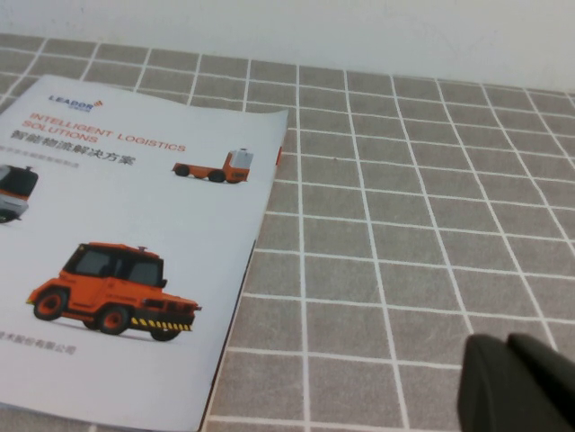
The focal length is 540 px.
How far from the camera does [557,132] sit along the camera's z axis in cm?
53.8

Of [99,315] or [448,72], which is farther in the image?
[448,72]

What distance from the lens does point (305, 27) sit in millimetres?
546

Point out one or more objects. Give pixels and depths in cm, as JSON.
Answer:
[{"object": "brochure", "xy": [126, 243], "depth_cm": 34.1}, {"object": "cloth", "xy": [404, 225], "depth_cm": 39.6}]

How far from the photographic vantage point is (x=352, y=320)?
0.322 m

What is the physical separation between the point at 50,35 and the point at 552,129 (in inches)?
19.78

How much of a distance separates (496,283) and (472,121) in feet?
0.731

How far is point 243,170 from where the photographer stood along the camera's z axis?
0.419m

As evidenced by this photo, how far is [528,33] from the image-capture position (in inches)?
22.02

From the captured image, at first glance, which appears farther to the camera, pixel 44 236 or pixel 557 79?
pixel 557 79

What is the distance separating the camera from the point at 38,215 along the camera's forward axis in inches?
13.68

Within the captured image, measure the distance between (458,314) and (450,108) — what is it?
279 millimetres

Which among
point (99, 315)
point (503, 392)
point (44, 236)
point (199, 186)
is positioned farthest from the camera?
point (199, 186)

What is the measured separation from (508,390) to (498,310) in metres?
0.273

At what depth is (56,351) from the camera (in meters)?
0.278

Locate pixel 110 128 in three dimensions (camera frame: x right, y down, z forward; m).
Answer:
(-0.140, -0.079, 0.435)

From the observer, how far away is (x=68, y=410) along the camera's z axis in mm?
256

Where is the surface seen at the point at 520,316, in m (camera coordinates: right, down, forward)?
(0.146, 0.055, 0.343)
